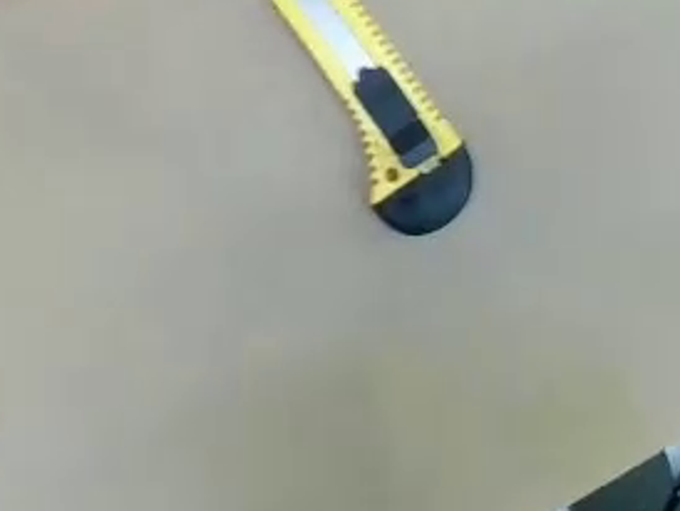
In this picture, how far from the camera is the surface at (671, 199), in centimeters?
Approx. 30.8 cm
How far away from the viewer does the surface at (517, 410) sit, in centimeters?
Approx. 32.1 cm
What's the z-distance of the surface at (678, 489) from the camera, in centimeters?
Approx. 45.9 cm
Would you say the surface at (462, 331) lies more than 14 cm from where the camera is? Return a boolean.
True
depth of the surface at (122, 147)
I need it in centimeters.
Approx. 31.3 cm
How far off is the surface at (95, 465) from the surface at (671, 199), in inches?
Approx. 9.3 in
